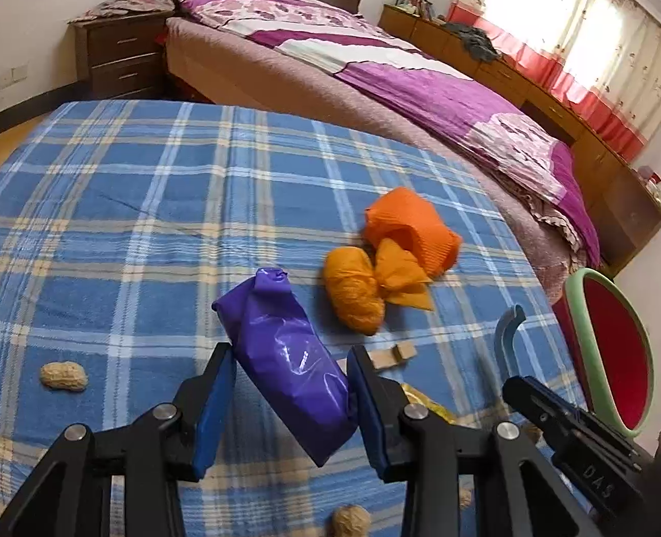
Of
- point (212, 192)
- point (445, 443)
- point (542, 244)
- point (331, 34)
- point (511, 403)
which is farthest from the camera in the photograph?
point (331, 34)

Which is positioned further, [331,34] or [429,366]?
[331,34]

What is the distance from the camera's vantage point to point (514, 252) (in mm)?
325

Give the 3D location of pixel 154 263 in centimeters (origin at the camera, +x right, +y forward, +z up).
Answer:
(-10.5, 16.9, 0.3)

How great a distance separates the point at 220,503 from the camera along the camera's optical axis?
0.347ft

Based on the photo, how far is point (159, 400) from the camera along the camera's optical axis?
0.125 metres

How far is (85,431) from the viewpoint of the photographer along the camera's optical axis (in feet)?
0.181

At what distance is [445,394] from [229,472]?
0.447 ft

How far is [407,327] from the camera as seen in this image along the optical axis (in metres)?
0.205

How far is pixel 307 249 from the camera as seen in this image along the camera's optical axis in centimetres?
21.8

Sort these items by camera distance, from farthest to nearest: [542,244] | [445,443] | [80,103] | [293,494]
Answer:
[542,244]
[80,103]
[293,494]
[445,443]

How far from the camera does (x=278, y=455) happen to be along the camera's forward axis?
5.11 inches

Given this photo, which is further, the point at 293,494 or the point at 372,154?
the point at 372,154

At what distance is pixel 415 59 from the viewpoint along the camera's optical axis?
146.7cm

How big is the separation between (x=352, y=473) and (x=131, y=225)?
0.201 m

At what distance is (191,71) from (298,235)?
1322mm

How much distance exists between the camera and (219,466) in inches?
4.60

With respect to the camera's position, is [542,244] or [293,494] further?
[542,244]

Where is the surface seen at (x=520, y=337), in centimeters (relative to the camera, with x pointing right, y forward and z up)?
(17.1, 23.9, -6.0)

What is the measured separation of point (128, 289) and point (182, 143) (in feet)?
0.530

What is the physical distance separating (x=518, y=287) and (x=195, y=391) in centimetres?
31.0

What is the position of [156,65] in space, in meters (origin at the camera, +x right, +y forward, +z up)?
(-0.825, 1.146, 1.021)

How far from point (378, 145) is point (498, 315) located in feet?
0.787
